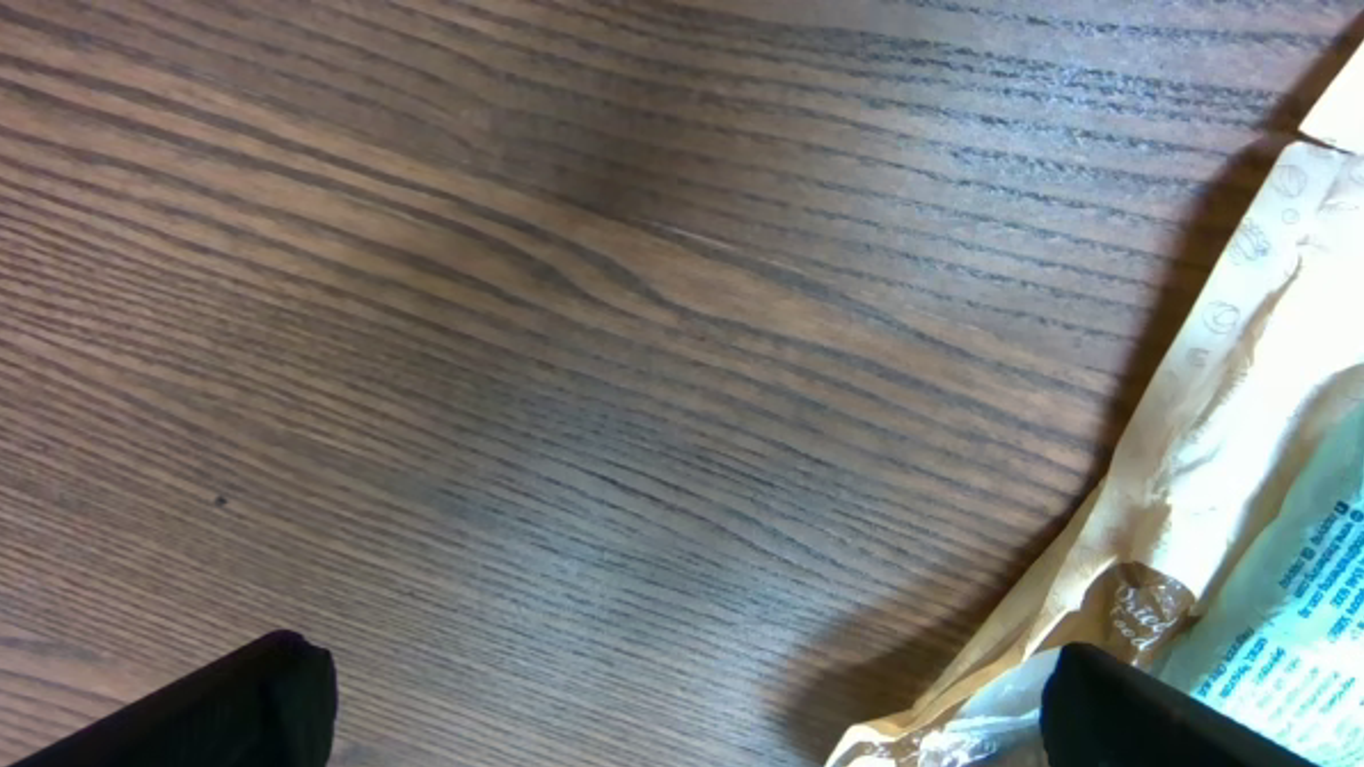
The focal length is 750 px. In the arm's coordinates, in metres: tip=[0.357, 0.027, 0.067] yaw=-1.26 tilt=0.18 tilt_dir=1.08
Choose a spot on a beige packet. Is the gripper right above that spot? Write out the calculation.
Beige packet: pixel (1296, 330)
Spot straight below the gripper: (718, 461)
Gap right in the image ≈ 0.101 m
Gap up in the image ≈ 0.036 m
Image right, in the arm's axes = (cos(yaw), sin(yaw)) = (cos(-1.26), sin(-1.26)) = (0.306, -0.952)
Image up, in the arm's axes = (-sin(yaw), cos(yaw)) = (0.952, 0.306)
Move = gap right * image right + gap up * image up = 0.101 * (0.306, -0.952) + 0.036 * (0.952, 0.306) = (0.065, -0.085) m
Target = tip + move = (0.357, 0.027) + (0.065, -0.085) = (0.422, -0.058) m
Length of the move = sqrt(0.065^2 + (-0.085)^2) = 0.107 m
Lined up (within 0.02 m)? 0.107 >= 0.02, so no
